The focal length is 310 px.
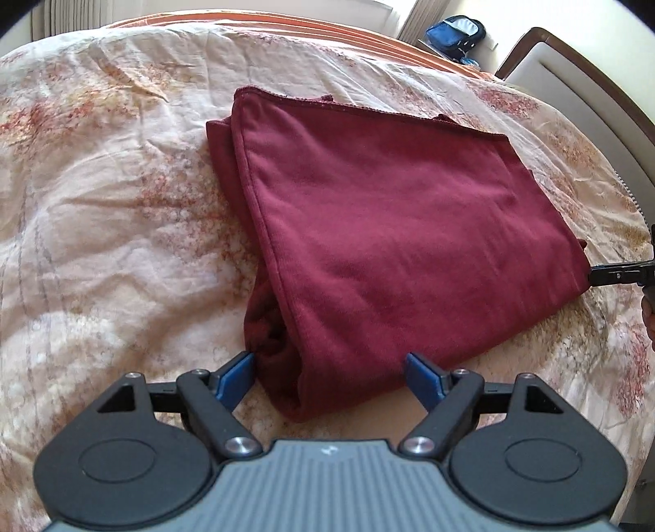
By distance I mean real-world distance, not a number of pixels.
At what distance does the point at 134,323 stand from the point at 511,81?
6.928ft

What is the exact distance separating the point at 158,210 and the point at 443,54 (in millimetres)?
2274

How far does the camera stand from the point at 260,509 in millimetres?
40

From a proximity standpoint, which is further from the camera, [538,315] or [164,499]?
[538,315]

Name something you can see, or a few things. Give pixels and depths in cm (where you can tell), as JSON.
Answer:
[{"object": "floral bed cover", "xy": [102, 204], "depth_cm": 14.9}, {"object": "blue bag", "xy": [455, 29], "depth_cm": 151.6}, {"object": "dark red garment", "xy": [389, 228], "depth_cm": 20.5}, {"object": "orange striped blanket", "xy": [286, 20], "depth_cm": 76.0}, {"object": "headboard", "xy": [581, 94]}]

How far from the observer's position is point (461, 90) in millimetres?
523

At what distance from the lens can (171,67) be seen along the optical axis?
0.23 meters

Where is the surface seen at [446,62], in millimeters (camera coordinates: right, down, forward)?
(537, -1033, 1112)

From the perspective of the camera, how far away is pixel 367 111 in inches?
10.22

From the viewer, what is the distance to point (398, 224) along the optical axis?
21.1 cm

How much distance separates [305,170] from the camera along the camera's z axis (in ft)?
0.70

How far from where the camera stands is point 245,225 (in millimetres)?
183

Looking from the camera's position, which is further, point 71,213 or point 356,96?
point 356,96

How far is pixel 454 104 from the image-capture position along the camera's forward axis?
479 millimetres

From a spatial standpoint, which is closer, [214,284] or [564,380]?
[214,284]

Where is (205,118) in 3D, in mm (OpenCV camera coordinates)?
(-106, -138, 218)

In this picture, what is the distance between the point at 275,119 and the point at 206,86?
101 mm

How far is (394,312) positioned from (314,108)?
0.19 metres
